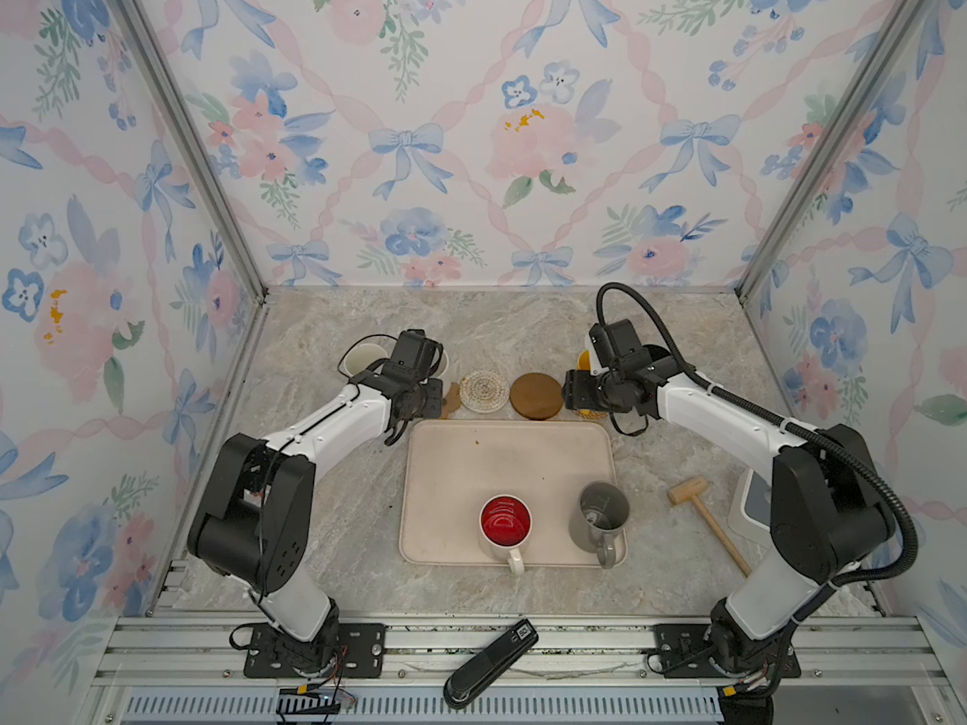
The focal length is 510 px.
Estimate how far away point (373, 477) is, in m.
0.930
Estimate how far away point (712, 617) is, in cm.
70.3
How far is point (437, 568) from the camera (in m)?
0.831
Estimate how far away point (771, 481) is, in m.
0.493
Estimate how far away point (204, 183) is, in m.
0.998
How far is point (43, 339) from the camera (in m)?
0.629
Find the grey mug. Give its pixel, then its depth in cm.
(599, 510), 87.4 cm
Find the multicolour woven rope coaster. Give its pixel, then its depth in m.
(482, 392), 1.037 m
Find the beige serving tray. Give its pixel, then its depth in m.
(548, 464), 0.959 m
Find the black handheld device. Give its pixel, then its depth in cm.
(518, 638), 73.3 cm
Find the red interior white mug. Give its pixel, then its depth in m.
(505, 520), 0.863 m
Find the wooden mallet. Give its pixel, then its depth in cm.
(691, 488), 90.1 cm
